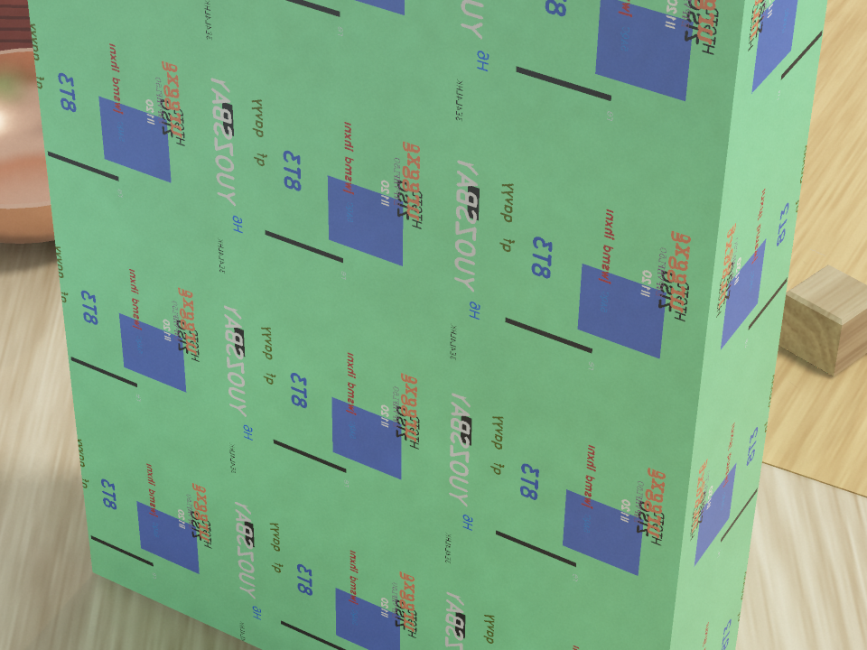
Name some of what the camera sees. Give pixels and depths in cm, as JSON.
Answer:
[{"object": "cube", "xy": [826, 320], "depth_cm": 80.2}]

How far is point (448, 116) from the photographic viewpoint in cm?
53.5

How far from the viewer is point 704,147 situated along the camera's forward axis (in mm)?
500

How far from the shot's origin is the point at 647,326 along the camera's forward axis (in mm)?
538

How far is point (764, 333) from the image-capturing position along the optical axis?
576mm

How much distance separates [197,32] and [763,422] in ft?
0.628

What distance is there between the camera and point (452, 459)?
1.973 ft

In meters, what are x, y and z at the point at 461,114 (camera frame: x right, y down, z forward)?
(0.007, -0.052, 0.533)

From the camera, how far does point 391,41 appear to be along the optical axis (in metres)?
0.532

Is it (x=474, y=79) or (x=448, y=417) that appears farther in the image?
(x=448, y=417)

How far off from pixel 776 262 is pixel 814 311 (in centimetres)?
24.8

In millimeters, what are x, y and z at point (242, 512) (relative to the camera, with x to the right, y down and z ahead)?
(-59, 58, 664)

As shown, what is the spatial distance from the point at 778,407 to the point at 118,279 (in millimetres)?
279

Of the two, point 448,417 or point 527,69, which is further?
point 448,417

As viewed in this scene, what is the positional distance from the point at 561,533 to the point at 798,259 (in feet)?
1.031

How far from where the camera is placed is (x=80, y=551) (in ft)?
2.409

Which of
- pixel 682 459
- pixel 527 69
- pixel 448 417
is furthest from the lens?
pixel 448 417

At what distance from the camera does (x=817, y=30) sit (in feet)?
1.733
